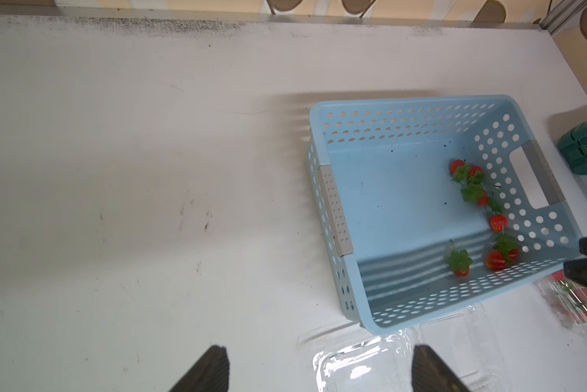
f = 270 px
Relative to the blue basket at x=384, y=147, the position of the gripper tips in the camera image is lower.
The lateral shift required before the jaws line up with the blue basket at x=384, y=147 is 0.089 m to the right.
